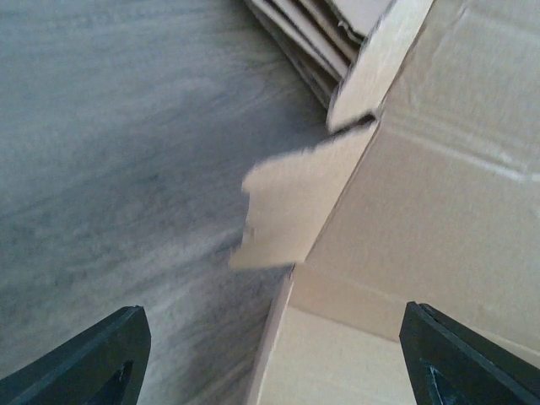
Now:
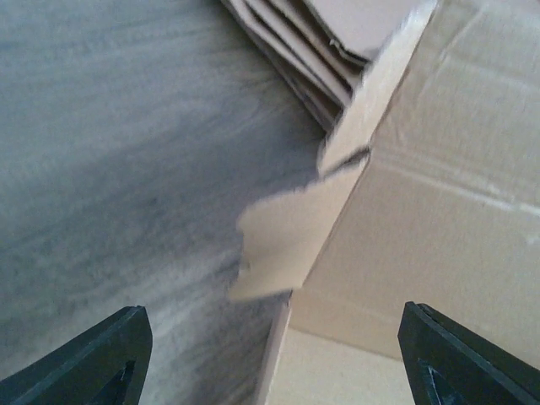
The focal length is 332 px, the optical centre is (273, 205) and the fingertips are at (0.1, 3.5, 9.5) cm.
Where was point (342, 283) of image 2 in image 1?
[345, 259]
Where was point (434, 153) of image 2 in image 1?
[447, 118]
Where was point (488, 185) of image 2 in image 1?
[500, 152]
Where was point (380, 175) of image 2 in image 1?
[390, 142]
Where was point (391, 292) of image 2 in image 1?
[394, 268]
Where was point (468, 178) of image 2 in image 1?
[480, 145]
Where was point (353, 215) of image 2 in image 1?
[360, 185]
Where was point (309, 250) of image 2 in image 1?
[313, 220]
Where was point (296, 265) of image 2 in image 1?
[300, 235]
